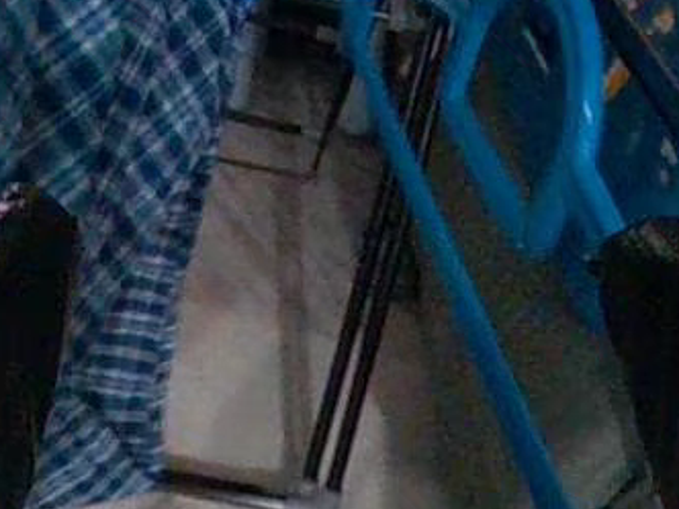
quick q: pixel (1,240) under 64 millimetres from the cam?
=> no
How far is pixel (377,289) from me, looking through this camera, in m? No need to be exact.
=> Depth: 0.82 metres.
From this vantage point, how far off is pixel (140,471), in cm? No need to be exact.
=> Looks like 39 centimetres.
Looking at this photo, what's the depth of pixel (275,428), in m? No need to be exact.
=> That's 0.96 metres.
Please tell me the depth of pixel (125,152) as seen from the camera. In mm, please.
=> 306 millimetres from the camera.
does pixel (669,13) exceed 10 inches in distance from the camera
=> yes
